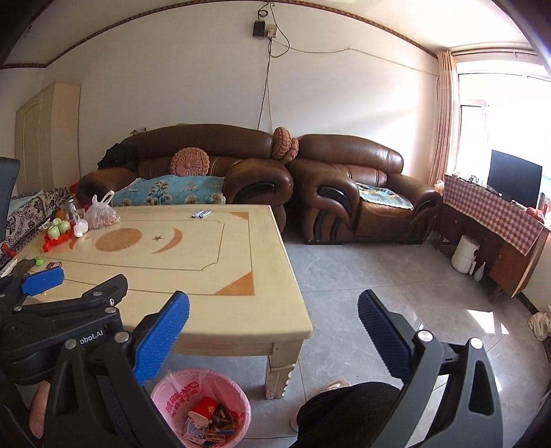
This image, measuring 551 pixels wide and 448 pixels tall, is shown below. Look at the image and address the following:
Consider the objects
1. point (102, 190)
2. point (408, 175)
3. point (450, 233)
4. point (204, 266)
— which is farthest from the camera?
point (408, 175)

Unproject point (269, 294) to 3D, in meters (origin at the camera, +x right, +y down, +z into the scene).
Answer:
(-0.009, 0.150, 0.499)

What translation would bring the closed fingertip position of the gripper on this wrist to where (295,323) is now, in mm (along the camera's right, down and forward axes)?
(47, 156, 289)

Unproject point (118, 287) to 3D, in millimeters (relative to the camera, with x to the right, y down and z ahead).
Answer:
(-109, 38, 117)

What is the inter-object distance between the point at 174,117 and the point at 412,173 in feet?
10.097

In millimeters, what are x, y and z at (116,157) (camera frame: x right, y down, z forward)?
(-1480, -717, 1513)

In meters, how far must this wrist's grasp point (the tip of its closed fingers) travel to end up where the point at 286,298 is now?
0.384

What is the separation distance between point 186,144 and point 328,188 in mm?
1357

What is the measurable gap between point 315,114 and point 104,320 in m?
2.431

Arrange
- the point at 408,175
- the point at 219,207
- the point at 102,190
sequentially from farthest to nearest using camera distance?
the point at 408,175 > the point at 102,190 > the point at 219,207

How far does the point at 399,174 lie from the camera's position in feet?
6.948

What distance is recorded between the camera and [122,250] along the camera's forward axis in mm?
596

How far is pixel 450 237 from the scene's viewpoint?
1621 mm

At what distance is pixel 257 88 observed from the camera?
6.062 ft

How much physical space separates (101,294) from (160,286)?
436 mm

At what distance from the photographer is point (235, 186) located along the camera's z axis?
1419 millimetres

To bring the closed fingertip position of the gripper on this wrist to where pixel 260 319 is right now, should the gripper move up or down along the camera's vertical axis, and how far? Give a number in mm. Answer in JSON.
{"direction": "down", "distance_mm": 149}

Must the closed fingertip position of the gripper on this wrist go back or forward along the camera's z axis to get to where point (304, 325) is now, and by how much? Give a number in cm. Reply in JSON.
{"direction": "forward", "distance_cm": 28.7}

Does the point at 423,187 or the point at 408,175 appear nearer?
the point at 423,187

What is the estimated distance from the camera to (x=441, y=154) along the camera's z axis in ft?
6.661

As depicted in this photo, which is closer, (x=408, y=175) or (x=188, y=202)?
(x=188, y=202)

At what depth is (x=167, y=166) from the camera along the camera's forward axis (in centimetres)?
176.6

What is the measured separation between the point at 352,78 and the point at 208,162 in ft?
6.249

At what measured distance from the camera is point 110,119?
5.583 ft

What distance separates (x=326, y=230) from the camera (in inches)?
64.99

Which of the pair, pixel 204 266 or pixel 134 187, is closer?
pixel 204 266

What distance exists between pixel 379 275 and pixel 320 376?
3.007ft
